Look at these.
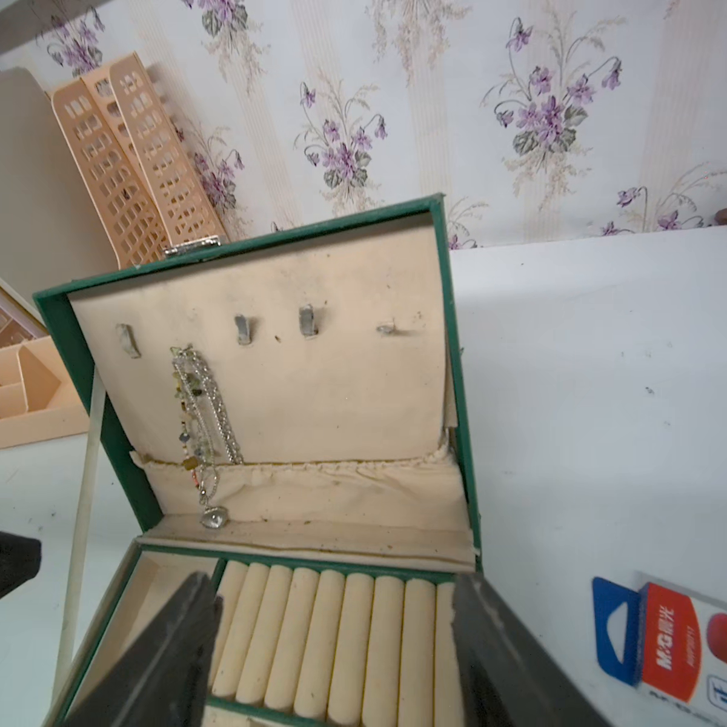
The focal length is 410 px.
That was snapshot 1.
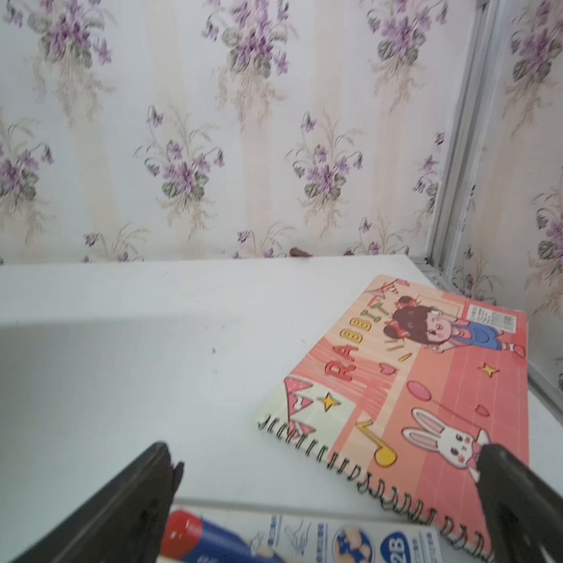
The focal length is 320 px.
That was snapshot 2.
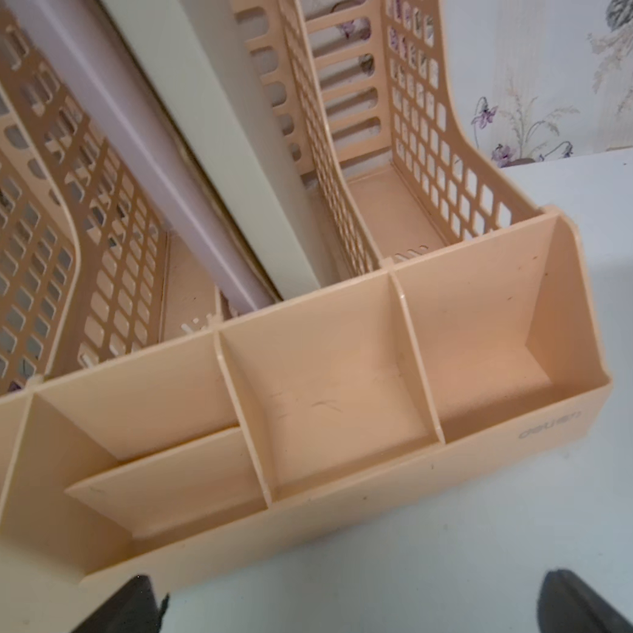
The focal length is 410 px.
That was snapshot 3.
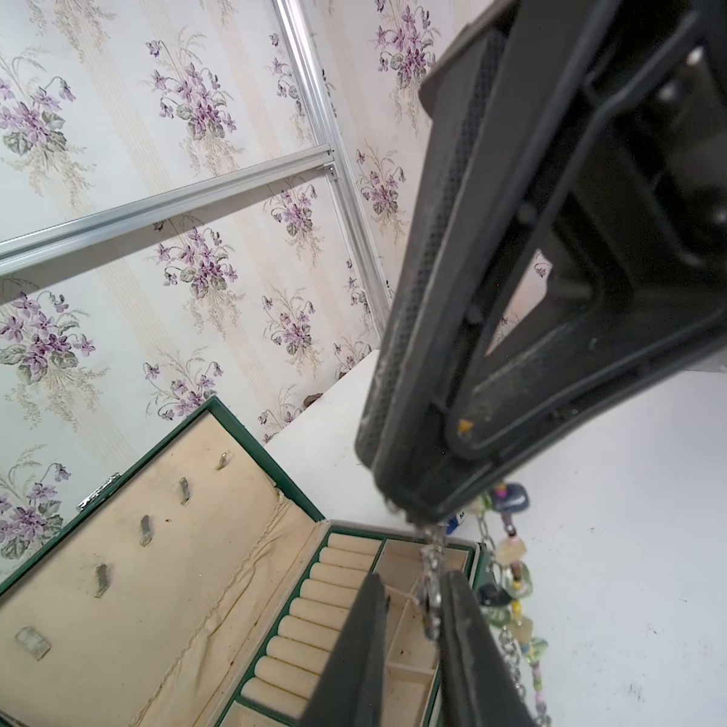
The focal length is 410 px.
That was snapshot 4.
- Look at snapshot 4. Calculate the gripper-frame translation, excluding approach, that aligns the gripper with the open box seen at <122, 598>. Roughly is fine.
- 9 in left, 8 in down
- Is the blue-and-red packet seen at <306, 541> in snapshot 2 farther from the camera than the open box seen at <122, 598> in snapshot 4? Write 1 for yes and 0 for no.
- 0
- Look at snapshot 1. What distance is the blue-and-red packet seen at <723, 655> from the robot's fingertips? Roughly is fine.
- 9 in
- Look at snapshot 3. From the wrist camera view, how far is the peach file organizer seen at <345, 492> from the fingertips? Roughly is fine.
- 3 in
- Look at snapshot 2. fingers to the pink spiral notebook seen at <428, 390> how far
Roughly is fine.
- 8 in
